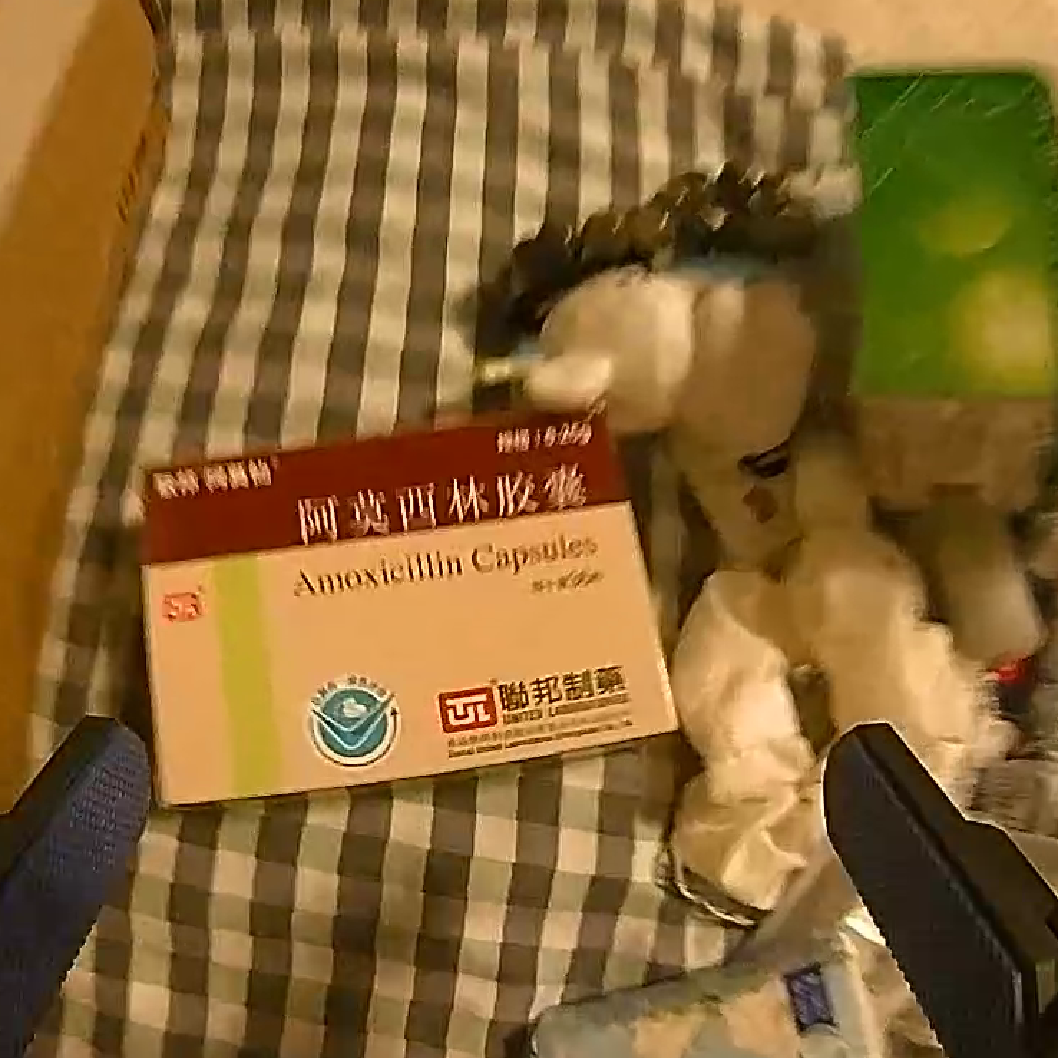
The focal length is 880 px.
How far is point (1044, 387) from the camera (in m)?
0.144
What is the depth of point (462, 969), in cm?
18.2
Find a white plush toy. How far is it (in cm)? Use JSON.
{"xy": [697, 360], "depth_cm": 19.1}
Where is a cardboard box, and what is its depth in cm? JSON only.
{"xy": [433, 599], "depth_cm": 17.6}
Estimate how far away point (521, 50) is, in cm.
25.5
